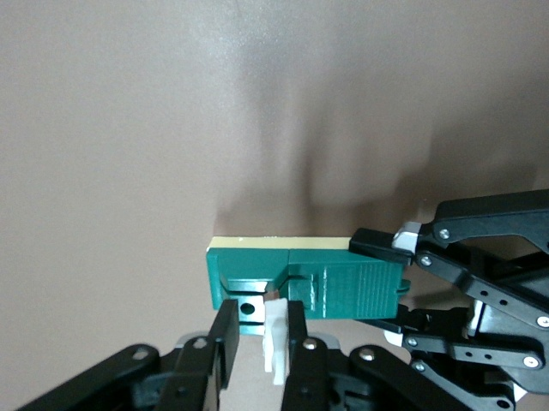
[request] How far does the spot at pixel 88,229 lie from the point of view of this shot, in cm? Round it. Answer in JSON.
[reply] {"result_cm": 23}
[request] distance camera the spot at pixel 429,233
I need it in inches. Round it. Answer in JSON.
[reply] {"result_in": 7}
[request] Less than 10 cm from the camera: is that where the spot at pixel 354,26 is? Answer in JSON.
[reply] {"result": false}
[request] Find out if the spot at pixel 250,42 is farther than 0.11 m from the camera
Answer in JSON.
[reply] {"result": true}
